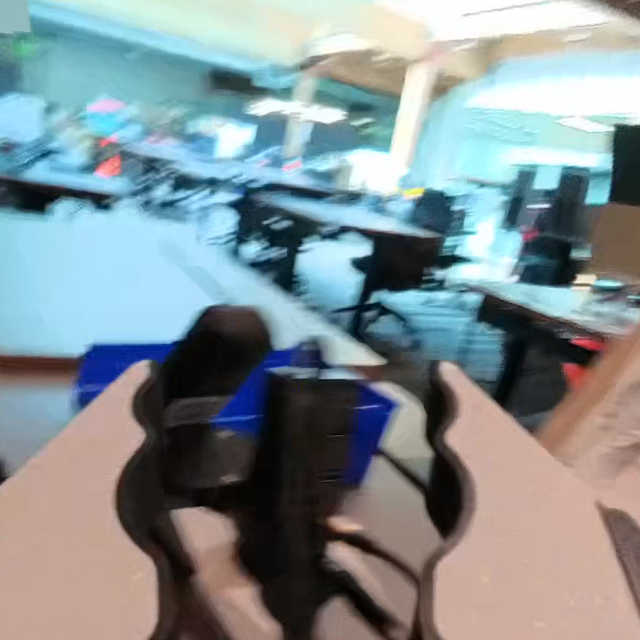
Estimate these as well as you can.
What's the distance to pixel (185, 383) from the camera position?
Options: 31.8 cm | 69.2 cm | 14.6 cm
31.8 cm
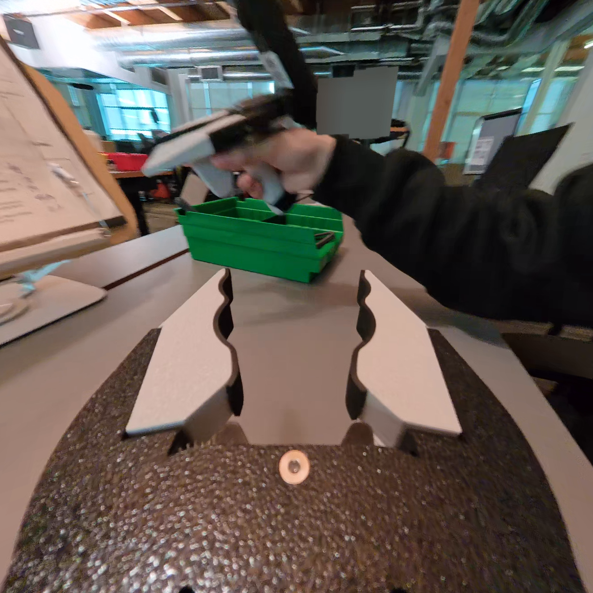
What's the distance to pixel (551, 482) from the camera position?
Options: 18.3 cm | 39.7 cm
18.3 cm
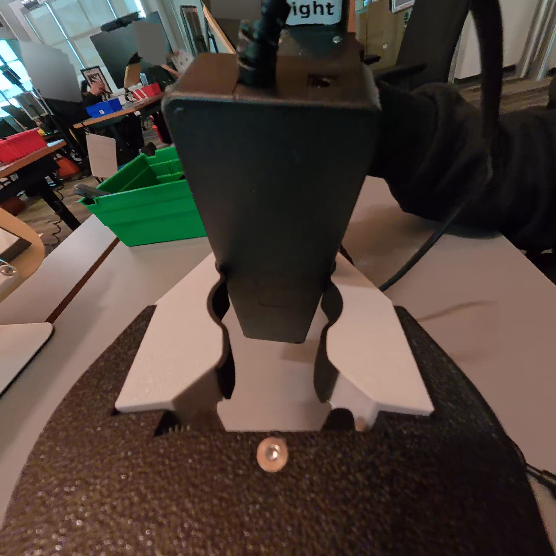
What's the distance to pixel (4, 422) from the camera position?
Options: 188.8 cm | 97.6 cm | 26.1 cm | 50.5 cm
26.1 cm
